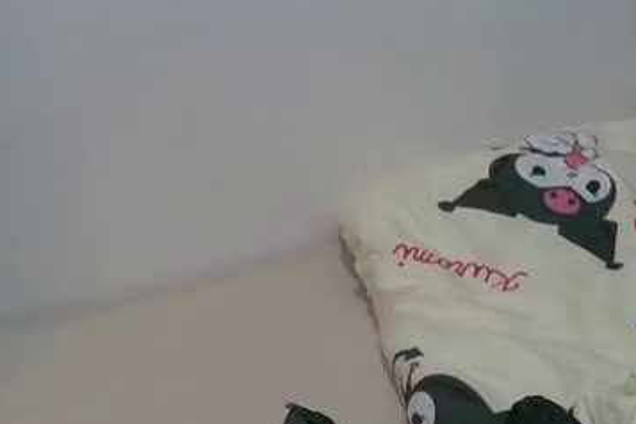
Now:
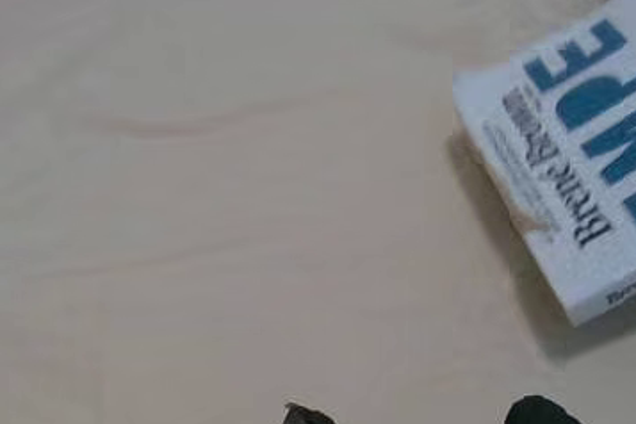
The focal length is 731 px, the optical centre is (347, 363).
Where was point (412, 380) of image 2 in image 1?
out of view
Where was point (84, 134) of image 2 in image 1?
out of view
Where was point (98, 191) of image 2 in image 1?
out of view
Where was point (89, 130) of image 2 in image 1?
out of view
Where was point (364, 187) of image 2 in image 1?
out of view
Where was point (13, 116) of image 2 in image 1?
out of view
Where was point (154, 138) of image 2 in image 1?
out of view
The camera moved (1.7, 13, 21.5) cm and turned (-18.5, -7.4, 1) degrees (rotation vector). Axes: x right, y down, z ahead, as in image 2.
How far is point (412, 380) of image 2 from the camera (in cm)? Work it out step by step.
Match in image 1: out of view, so can't triangulate
Depth ≈ 28.9 cm
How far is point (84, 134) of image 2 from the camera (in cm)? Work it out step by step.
Match in image 1: out of view, so can't triangulate
Depth ≈ 44.9 cm
